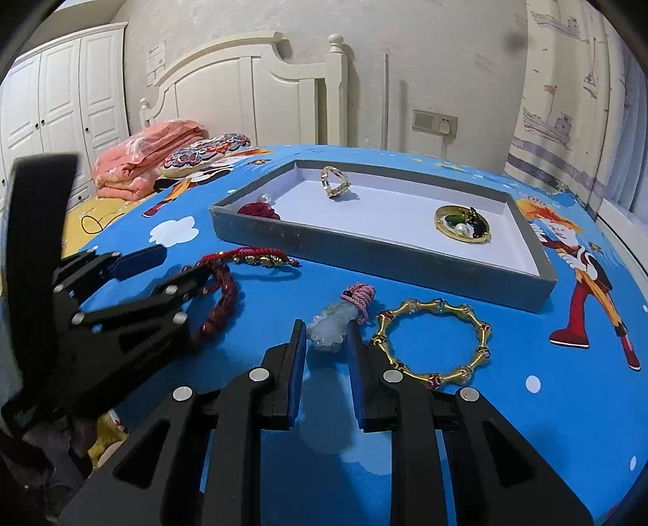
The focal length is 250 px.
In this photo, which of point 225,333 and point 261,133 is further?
point 261,133

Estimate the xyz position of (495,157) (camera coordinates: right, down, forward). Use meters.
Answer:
(0.661, -0.429, 0.739)

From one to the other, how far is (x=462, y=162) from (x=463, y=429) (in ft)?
3.354

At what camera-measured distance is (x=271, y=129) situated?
1.015m

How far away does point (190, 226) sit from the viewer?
0.256m

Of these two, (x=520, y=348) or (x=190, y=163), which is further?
(x=190, y=163)

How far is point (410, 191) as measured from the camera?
0.948 ft

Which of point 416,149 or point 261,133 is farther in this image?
point 261,133

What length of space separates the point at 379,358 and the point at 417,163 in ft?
1.418

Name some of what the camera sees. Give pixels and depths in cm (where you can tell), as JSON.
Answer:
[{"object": "round gold brooch", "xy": [462, 225], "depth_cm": 21.1}, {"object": "white wardrobe", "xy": [61, 93]}, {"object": "pale jade pendant", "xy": [330, 324], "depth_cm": 12.4}, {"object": "gold bamboo bangle", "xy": [433, 344]}, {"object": "grey tray", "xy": [284, 239], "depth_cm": 19.0}, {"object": "gold ring", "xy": [334, 182]}]

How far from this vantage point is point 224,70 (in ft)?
2.884

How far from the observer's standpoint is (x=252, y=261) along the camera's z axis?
7.39 inches

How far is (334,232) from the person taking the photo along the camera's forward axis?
16.7 cm

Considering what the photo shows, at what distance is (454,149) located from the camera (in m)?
0.801

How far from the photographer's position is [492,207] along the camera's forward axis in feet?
0.831

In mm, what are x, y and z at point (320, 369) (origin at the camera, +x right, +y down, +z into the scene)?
(-3, 54, 124)

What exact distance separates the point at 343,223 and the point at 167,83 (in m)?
1.701

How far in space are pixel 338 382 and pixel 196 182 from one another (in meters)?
0.419
